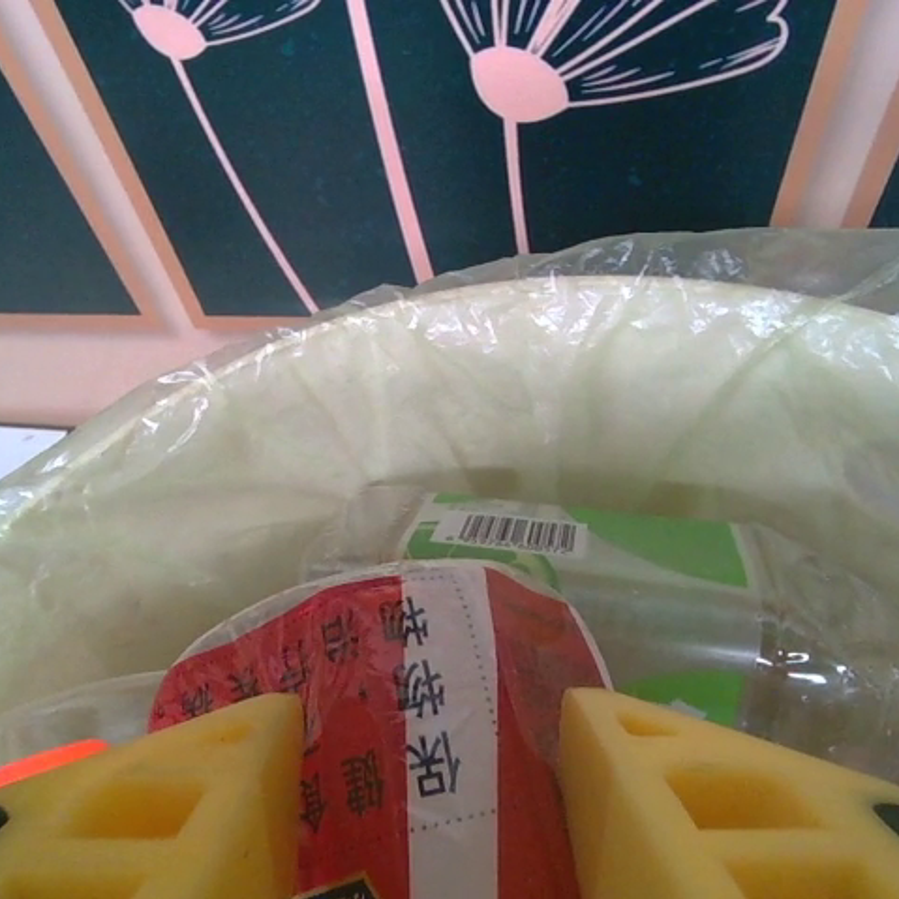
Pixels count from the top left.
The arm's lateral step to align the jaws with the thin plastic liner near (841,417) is 8.4 cm right.
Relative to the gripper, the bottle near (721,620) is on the right.
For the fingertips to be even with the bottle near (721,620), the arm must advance 5.2 cm.
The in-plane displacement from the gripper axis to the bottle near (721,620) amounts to 6.0 cm right and 2.4 cm down.
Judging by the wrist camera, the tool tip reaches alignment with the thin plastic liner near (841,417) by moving up.
